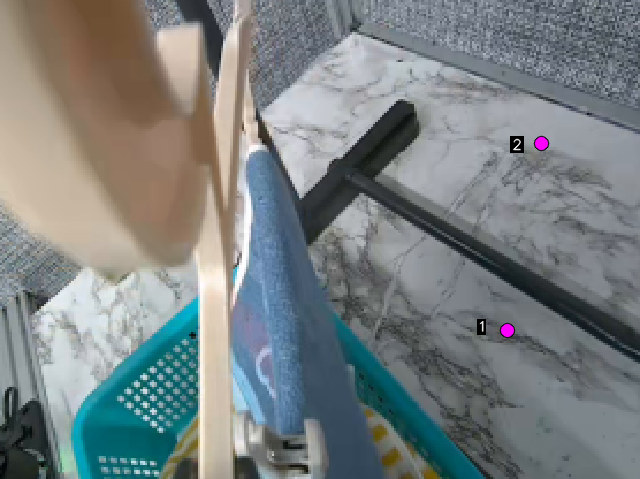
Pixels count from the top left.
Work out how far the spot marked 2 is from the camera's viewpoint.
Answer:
Its depth is about 0.538 m.
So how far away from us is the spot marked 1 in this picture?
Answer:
About 0.441 m from the camera.
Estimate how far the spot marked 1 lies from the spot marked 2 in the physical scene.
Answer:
Straight line: 0.211 m.
